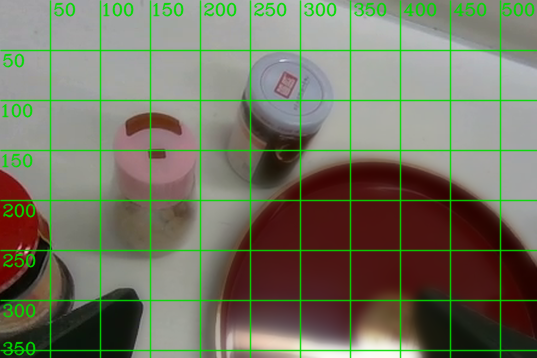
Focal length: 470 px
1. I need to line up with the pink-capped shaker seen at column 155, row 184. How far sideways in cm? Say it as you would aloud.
left seven centimetres
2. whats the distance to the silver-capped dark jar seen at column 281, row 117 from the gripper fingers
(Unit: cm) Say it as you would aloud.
nineteen centimetres
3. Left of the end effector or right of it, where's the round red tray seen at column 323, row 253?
right
